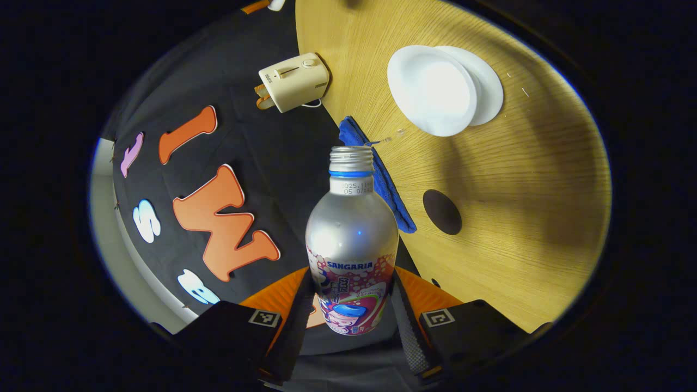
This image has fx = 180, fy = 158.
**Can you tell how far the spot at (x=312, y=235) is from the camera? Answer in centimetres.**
9.9 cm

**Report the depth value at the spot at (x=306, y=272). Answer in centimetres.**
12.4 cm

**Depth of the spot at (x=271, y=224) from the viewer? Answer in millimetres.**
526 mm

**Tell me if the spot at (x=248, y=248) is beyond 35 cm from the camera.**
yes

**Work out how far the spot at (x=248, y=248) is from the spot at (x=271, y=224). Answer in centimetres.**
13.8 cm

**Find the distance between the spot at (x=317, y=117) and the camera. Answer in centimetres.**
56.6 cm

